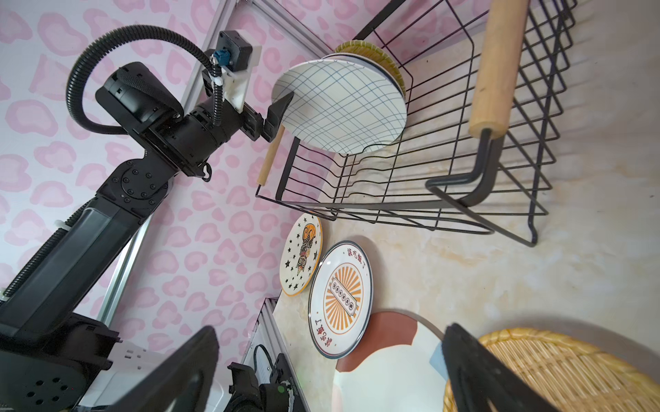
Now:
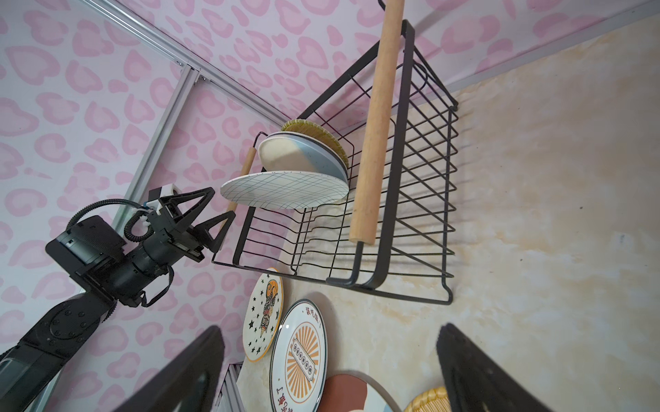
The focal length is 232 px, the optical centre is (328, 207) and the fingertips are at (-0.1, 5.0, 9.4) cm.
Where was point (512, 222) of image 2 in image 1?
[641, 153]
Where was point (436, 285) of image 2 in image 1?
[514, 227]
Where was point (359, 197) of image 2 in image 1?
[490, 72]
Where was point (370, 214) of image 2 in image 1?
[506, 92]
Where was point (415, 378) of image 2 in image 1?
[477, 319]
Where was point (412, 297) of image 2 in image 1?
[494, 231]
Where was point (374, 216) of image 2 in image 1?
[510, 96]
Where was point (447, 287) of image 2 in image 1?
[533, 228]
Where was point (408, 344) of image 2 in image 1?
[471, 287]
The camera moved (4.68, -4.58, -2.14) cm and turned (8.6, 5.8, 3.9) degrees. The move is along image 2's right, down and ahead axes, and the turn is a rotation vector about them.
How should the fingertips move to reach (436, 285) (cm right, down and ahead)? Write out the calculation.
Match in image 1: (514, 227)
Lens distortion: small
Without the rotation = (514, 227) rotated by (-8.6, -5.8, -3.9) degrees = (483, 249)
Shift in x = 483 - 436 = 47 px
Pixels from centre = 483 - 328 = 155 px
Depth = (focal length × move right - pixels from centre × move ahead) / shift = (232 × 4.68 - 155 × (-2.14)) / 47 = (1085.76 - (-331.7)) / 47 = 1417.46 / 47 = 30.2 cm
Right of the camera ≈ 14.1 cm
Down from the camera ≈ 9.6 cm
Offset = (right, down, depth) - fingertips = (14.1, 9.6, 30.2) - (-0.1, 5.0, 9.4) = (14.2, 4.6, 20.8) cm
Is that point where the fingertips would close? no
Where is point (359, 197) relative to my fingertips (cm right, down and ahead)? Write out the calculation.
Match in image 1: (490, 72)
Lens distortion: small
Without the rotation = (490, 72) rotated by (-8.6, -5.8, -3.9) degrees = (440, 113)
Shift in y = 113 - 197 = -84 px
Pixels from centre = 113 - 207 = -94 px
Depth = (focal length × move down - pixels from centre × move ahead) / shift = (232 × (-4.58) - (-94) × (-2.14)) / (-84) = (-1062.56 - 201.16) / (-84) = -1263.72 / (-84) = 15.0 cm
Right of the camera = (x - centre x) × depth / focal length = (359 - 328) × 15.0 / 232 = 2.0 cm
Down from the camera = (y - centre y) × depth / focal length = (197 - 207) × 15.0 / 232 = -0.6 cm
Offset = (right, down, depth) - fingertips = (2.0, -0.6, 15.0) - (-0.1, 5.0, 9.4) = (2.1, -5.6, 5.6) cm
Is that point where the fingertips would close? no
